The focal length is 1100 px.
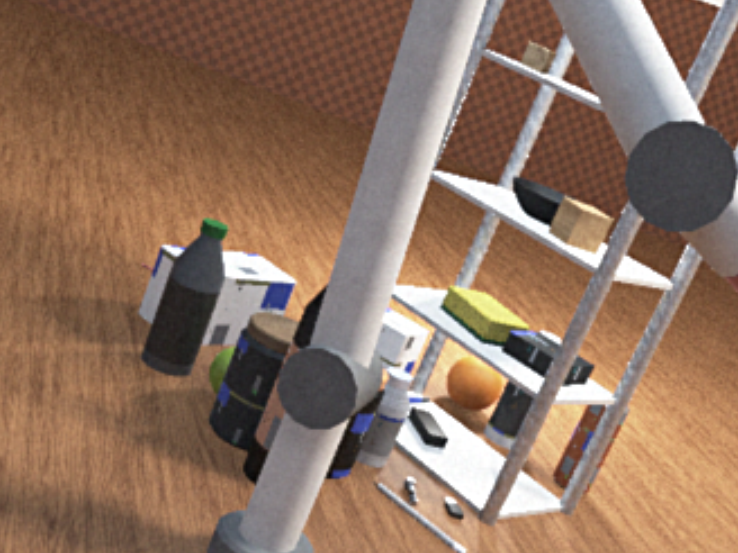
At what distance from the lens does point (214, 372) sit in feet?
4.125

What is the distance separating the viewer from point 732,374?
2532 millimetres

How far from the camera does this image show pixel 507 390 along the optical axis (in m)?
1.481

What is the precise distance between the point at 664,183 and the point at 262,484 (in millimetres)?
434

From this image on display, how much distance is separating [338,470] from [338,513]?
0.070 m

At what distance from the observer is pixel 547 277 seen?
275.1cm

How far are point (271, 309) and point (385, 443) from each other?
1.009 feet

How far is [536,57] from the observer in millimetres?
1317

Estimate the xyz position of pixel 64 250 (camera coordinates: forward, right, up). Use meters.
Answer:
(1.555, -0.420, 0.034)

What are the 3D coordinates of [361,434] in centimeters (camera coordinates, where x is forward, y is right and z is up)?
(117.5, -0.9, -17.0)

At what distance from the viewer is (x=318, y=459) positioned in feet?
2.971

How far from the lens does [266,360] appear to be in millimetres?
1141

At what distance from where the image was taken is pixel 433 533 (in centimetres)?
115.1

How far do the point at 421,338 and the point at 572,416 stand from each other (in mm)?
323

